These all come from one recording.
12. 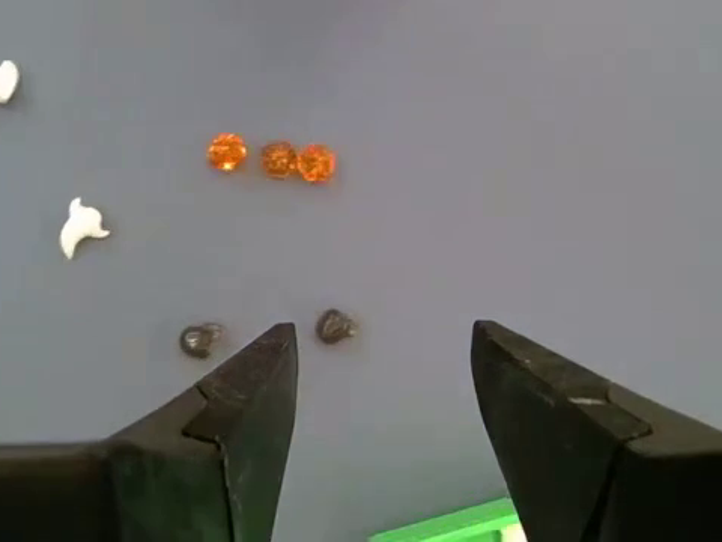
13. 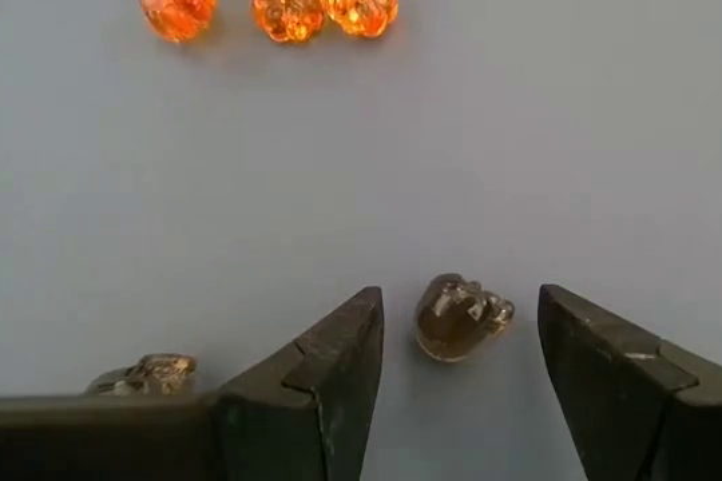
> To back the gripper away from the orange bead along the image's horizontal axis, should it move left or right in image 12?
Right
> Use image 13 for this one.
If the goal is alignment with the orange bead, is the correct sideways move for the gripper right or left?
Left
